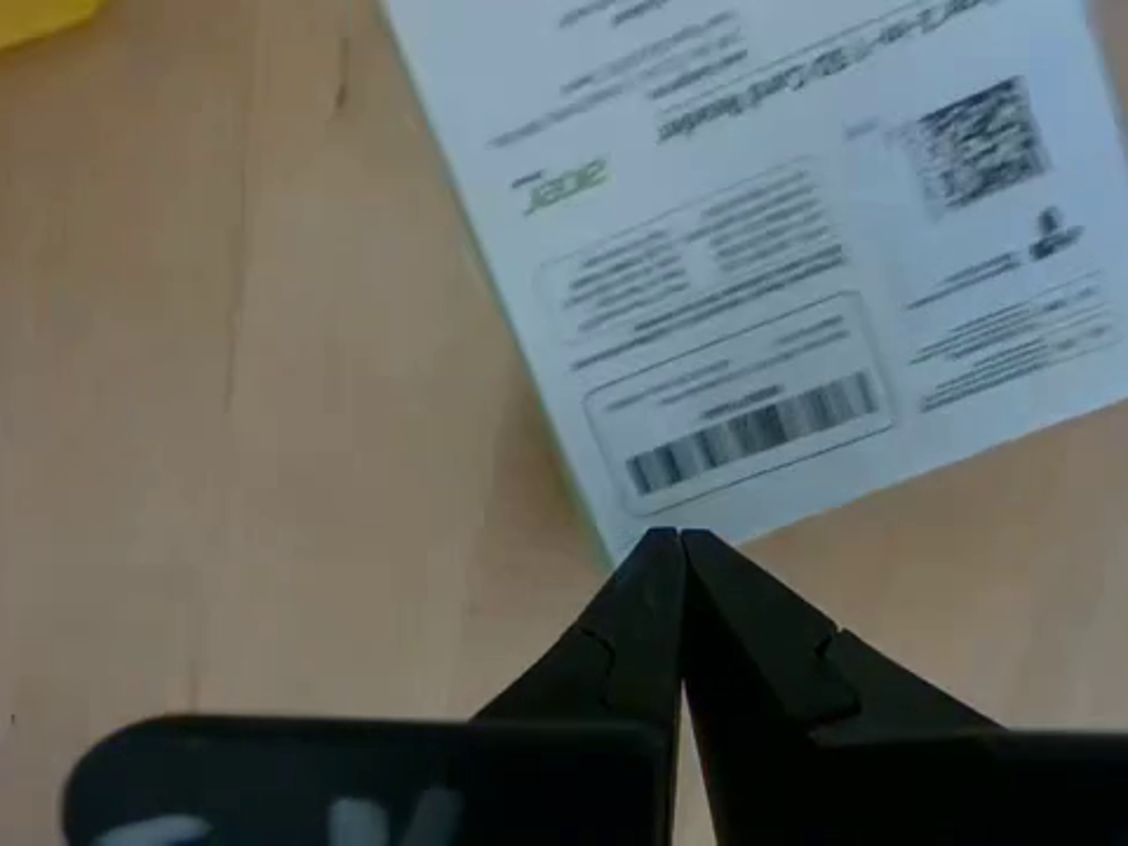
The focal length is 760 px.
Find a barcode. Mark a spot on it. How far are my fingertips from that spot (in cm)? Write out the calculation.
Where the fingertips would meet: at (655, 564), depth ≈ 11.0 cm
Barcode: at (837, 403), depth ≈ 10.8 cm
Forward = object depth - fingertip depth = 10.8 - 11.0 = -0.2 cm
Right of the fingertips ≈ 2.6 cm
Down from the fingertips ≈ -2.3 cm
Distance = sqrt(forward^2 + right^2 + down^2) = sqrt((-0.2)^2 + 2.6^2 + (-2.3)^2) = 3.5 cm
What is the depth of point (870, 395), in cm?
10.7
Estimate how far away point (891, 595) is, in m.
0.129
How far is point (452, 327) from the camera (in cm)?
12.6
